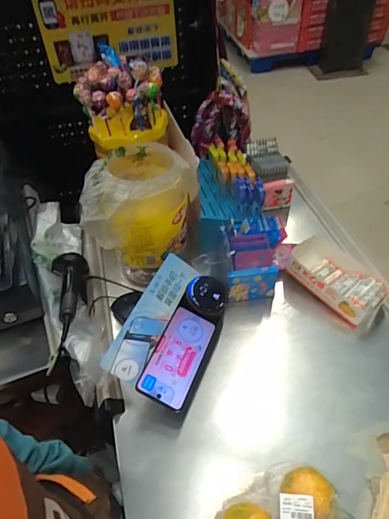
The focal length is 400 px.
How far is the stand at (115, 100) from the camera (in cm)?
71.8
